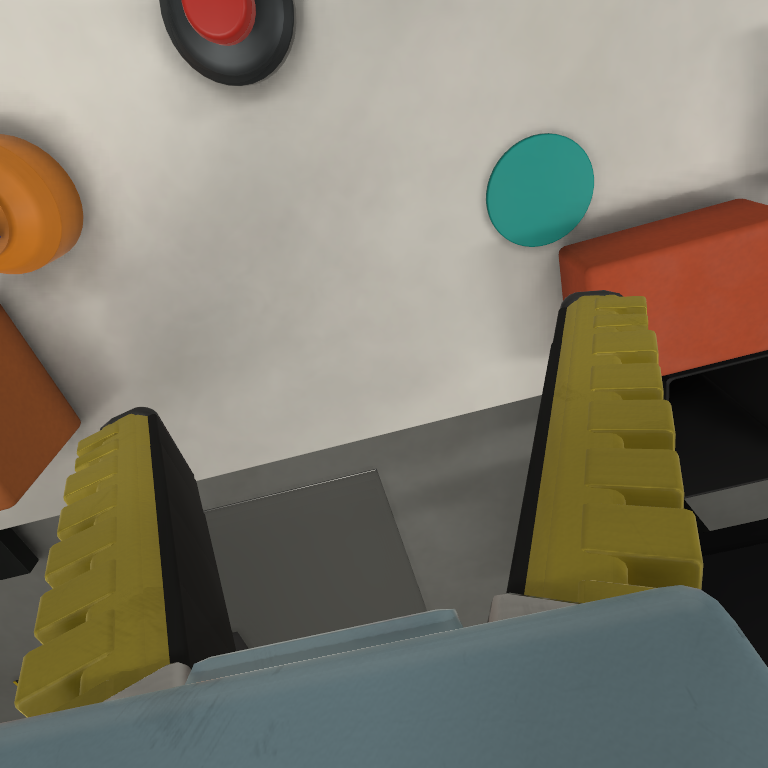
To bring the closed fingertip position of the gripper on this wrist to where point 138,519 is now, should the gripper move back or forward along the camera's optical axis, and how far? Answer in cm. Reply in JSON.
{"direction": "back", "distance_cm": 4.5}

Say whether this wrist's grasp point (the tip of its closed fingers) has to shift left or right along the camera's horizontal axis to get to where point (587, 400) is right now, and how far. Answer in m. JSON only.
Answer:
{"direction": "right", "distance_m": 0.041}

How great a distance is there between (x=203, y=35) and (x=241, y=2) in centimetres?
3.5

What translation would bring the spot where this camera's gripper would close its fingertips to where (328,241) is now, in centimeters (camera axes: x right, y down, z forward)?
(-4.8, -14.1, 35.3)

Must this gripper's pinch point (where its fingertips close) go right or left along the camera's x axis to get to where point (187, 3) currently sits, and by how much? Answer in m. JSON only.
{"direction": "left", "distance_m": 0.128}

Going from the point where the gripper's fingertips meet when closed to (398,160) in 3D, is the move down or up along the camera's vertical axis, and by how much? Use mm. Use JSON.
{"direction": "up", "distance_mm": 204}

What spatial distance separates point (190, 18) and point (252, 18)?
4.3 cm

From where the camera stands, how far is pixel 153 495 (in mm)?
103

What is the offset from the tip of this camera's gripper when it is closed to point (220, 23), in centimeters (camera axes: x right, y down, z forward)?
(-10.8, -25.3, 21.5)

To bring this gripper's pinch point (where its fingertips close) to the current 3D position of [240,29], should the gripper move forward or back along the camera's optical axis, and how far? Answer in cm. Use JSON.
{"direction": "forward", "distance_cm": 21.9}

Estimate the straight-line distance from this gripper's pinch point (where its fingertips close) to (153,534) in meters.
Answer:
0.064

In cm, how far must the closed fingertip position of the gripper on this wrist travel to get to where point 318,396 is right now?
44.3

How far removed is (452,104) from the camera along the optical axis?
441 mm

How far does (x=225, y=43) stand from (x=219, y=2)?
0.025m

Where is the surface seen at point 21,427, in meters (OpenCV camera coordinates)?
(-0.346, 0.042, 0.489)

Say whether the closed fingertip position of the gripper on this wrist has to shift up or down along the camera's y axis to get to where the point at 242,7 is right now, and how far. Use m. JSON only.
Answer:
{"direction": "up", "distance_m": 0.262}

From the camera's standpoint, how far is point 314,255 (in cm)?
49.9

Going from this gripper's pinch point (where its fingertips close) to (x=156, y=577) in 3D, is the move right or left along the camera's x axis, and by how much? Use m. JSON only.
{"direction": "left", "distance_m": 0.031}

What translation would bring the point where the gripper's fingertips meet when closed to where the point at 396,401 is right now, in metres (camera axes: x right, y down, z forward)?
(0.020, 0.017, 0.446)

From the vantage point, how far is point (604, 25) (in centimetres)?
41.8
